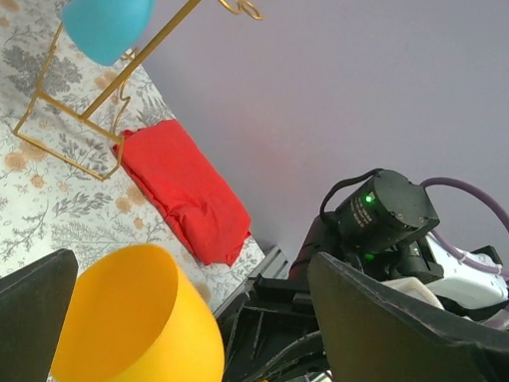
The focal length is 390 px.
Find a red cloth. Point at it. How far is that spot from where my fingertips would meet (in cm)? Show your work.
Where the fingertips would meet: pixel (187, 259), depth: about 14.9 cm
Red cloth: pixel (162, 160), depth: about 72.3 cm
Forward = object depth - fingertip depth = 72.3 - 14.9 = 57.4 cm
Right of the fingertips: about -6.1 cm
Down from the fingertips: about -11.3 cm
Distance = sqrt(forward^2 + right^2 + down^2) = sqrt(57.4^2 + (-6.1)^2 + (-11.3)^2) = 58.8 cm
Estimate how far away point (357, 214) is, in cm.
32.9
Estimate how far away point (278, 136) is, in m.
0.830
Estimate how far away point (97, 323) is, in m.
0.205
